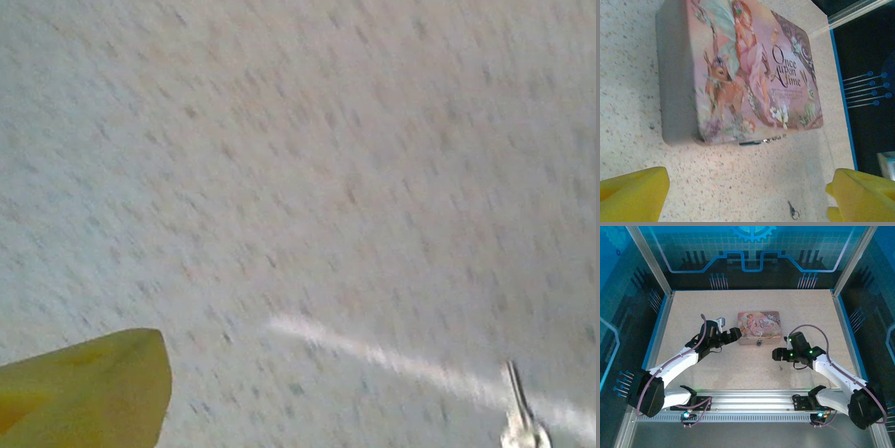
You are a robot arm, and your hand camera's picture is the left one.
To center the gripper on the key @ [524, 437], go left or right? Tell me briefly. Right, that's it.
In the direction the gripper is pointing, how far off is the key @ [524, 437]? Tell me briefly. That'd be 44 millimetres.
Looking at this wrist-camera photo, should the end effector go up or down to be pointed right at the key @ [524, 437]? Tell me briefly. Shift down, then it points at the key @ [524, 437].
